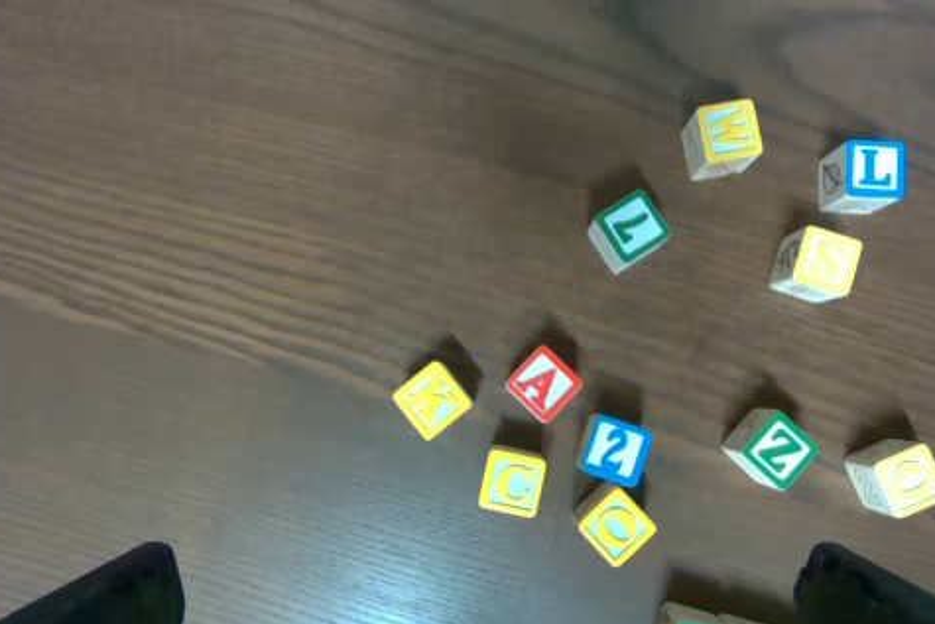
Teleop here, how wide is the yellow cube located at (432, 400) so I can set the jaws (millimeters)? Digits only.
31

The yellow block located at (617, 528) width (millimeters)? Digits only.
35

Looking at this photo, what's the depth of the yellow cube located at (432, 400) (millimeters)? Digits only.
327

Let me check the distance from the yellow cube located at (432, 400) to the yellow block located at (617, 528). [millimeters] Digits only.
113

